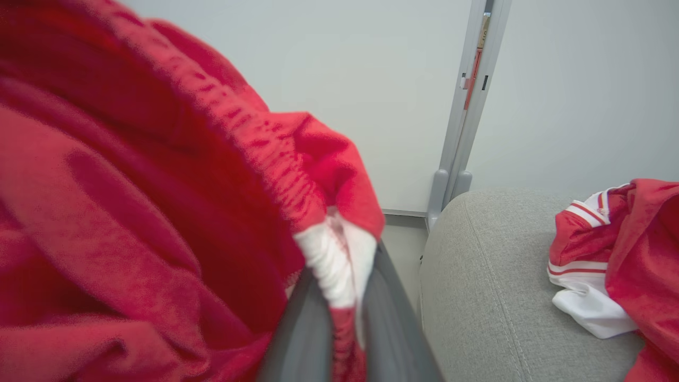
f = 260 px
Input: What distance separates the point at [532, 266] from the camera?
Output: 11.5 in
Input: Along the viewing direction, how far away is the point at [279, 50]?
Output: 26.4 in
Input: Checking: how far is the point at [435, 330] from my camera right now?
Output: 14.5 in
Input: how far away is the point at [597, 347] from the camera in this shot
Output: 8.1 in
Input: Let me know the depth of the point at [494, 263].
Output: 12.6 in
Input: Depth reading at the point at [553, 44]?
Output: 22.5 in
